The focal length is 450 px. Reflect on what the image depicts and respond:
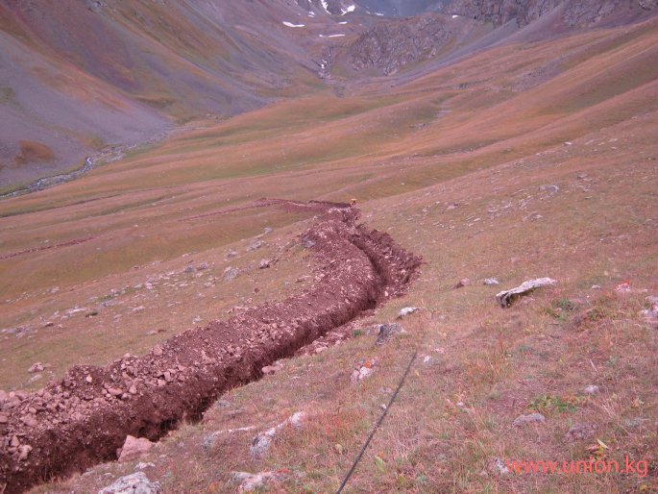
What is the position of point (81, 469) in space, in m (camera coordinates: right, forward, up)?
(-7.23, 13.14, -6.49)

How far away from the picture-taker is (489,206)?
29.2 m

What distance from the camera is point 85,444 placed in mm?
13742

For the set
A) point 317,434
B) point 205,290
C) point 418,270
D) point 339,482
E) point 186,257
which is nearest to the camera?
point 339,482

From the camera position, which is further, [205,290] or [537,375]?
[205,290]

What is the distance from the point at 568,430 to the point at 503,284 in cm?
1070

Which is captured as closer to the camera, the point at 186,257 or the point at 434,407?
the point at 434,407

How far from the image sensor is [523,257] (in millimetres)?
19929

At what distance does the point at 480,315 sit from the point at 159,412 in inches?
432

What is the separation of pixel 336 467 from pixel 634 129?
40295 millimetres

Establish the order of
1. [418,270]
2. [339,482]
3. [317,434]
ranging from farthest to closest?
[418,270] > [317,434] > [339,482]

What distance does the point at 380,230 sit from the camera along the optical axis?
32.5 metres

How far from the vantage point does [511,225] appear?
80.8 feet

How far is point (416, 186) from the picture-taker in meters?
49.9

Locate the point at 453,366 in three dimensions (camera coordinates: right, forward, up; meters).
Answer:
(2.98, 10.75, -2.86)

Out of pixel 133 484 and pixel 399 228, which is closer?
pixel 133 484

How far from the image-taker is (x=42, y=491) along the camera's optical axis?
1046 centimetres

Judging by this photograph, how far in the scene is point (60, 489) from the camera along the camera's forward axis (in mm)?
10217

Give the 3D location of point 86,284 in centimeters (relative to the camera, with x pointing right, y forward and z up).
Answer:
(-2123, 3949, -333)

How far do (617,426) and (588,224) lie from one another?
55.4 feet

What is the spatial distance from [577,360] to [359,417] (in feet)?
15.3

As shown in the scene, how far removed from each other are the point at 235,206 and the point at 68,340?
34.2 m

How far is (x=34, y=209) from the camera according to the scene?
77.2 meters
